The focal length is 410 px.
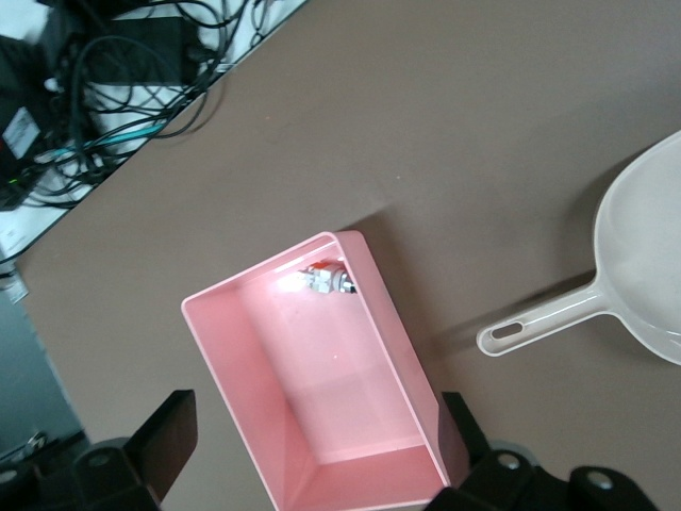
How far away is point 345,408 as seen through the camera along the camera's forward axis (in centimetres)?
58.1

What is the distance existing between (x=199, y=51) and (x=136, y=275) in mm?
363

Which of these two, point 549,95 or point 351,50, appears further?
point 351,50

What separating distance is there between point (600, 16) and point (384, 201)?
0.919 ft

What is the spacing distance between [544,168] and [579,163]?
3.3 cm

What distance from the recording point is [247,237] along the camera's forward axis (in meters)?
0.587

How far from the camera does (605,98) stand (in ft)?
1.332

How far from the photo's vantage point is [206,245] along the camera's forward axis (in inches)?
24.21

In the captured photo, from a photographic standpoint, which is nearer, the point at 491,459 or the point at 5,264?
the point at 491,459

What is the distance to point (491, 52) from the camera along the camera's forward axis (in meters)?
0.434

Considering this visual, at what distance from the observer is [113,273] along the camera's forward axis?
2.287ft

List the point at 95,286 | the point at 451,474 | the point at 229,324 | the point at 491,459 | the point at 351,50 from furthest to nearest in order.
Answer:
1. the point at 95,286
2. the point at 229,324
3. the point at 351,50
4. the point at 451,474
5. the point at 491,459

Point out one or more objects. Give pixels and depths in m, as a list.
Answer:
- bin [239, 373]: 0.562 m
- e-waste [325, 279]: 0.515 m

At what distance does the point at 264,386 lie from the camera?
1.934 feet

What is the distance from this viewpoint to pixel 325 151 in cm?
52.1

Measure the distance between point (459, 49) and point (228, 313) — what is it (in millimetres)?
442

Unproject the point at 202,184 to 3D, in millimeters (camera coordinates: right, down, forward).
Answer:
(-205, -109, 597)

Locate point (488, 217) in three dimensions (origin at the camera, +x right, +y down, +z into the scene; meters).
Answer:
(0.165, -0.048, 0.467)
